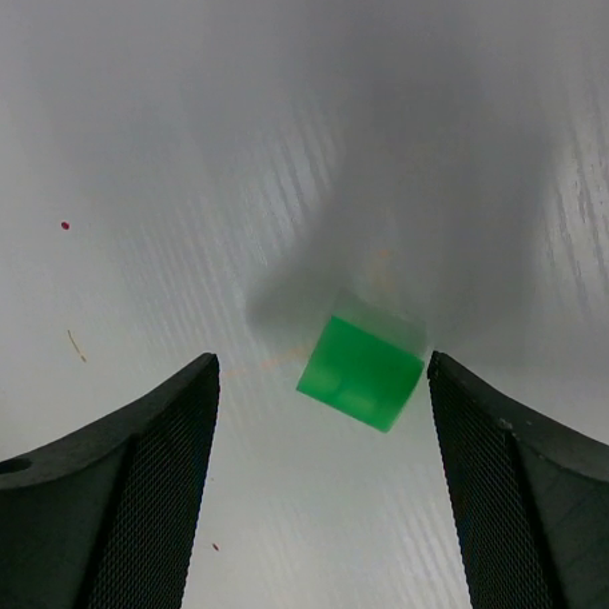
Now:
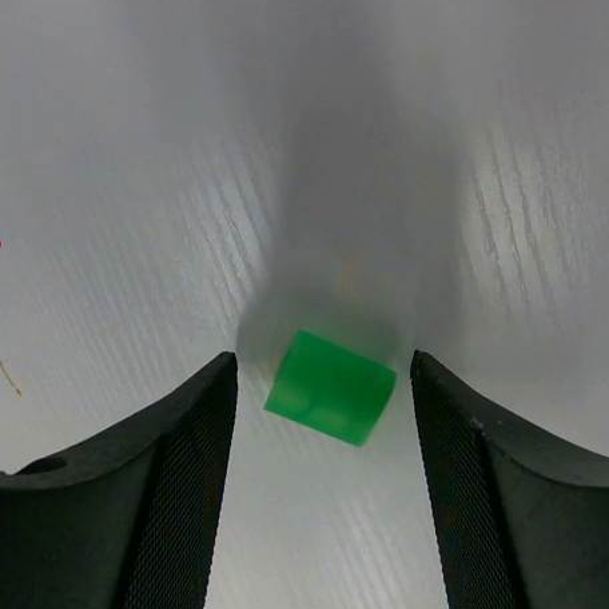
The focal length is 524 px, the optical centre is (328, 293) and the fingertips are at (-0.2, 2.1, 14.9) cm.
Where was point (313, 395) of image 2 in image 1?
[342, 379]
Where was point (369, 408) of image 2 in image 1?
[395, 395]
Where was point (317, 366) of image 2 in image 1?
[346, 351]
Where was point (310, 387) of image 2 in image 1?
[339, 371]
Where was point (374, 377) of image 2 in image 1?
[402, 365]
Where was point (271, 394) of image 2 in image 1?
[304, 374]
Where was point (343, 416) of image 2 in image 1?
[370, 401]
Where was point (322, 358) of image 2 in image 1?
[351, 343]
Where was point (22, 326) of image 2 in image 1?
[85, 300]
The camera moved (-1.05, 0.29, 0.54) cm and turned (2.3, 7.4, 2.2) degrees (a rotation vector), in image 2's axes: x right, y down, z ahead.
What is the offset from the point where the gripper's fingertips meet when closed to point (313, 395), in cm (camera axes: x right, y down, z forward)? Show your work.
In image 1: (342, 379)
Lens distortion: small
With the camera's turn undone = (342, 379) rotated by (-2.3, -7.4, -2.2) degrees = (278, 402)
Disparity in x = 278 − 313 = -35 px
Pixels from centre = 278 − 328 = -50 px
Depth = (focal length × move right − pixels from centre × move ahead) ÷ disparity = (524 × (-1.05) − (-50) × 0.54) ÷ (-35) = (-550.2 − (-27)) ÷ (-35) = -523.2 ÷ (-35) = 14.9 cm
Right of the camera = (x − centre x) × depth ÷ focal length = (313 − 328) × 14.9 ÷ 524 = -0.4 cm
Down from the camera = (y − centre y) × depth ÷ focal length = (395 − 293) × 14.9 ÷ 524 = 2.9 cm
Offset = (right, down, depth) − fingertips = (-0.4, 2.9, 14.9) − (-0.2, 2.1, 14.9) = (-0.2, 0.8, 0.0) cm
Would closing now pinch that exact spot? yes
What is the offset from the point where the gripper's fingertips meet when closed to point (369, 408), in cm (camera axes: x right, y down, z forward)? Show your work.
In image 1: (395, 395)
Lens distortion: small
With the camera's turn undone = (395, 395) rotated by (-2.3, -7.4, -2.2) degrees = (332, 415)
Disparity in x = 332 − 369 = -37 px
Pixels from centre = 332 − 328 = 4 px
Depth = (focal length × move right − pixels from centre × move ahead) ÷ disparity = (524 × (-1.05) − 4 × 0.54) ÷ (-37) = (-550.2 − 2.16) ÷ (-37) = -552.36 ÷ (-37) = 14.9 cm
Right of the camera = (x − centre x) × depth ÷ focal length = (369 − 328) × 14.9 ÷ 524 = 1.2 cm
Down from the camera = (y − centre y) × depth ÷ focal length = (408 − 293) × 14.9 ÷ 524 = 3.3 cm
Offset = (right, down, depth) − fingertips = (1.2, 3.3, 14.9) − (-0.2, 2.1, 14.9) = (1.4, 1.2, 0.0) cm
Would closing now pinch that exact spot? yes
